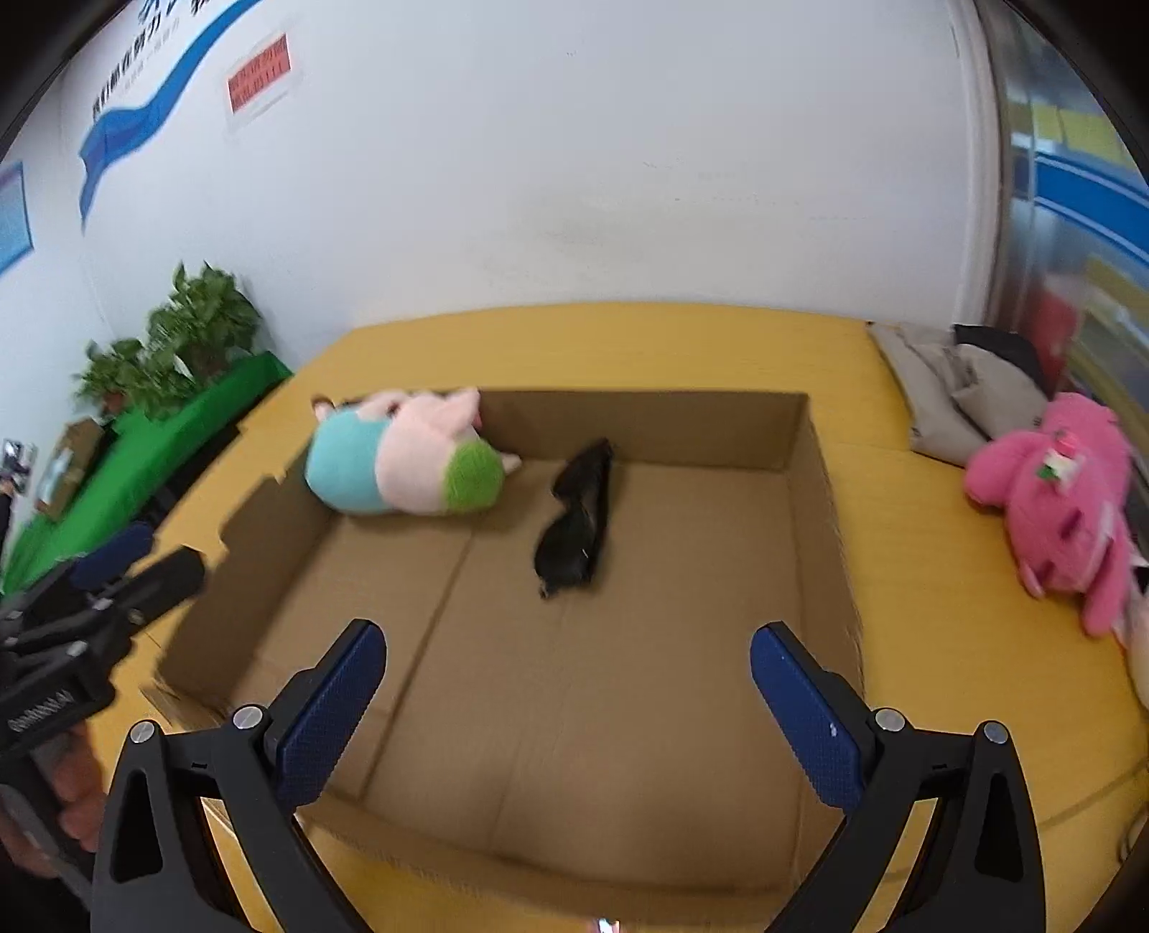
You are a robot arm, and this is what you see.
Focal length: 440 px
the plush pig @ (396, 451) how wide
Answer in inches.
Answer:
Close to 3.8 inches.
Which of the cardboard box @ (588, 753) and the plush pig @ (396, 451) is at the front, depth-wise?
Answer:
The cardboard box is the nearer one.
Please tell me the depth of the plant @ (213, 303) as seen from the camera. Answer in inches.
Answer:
Around 29.5 inches.
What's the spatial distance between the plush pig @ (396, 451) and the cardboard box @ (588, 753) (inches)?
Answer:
Around 9.9 inches, point to point.
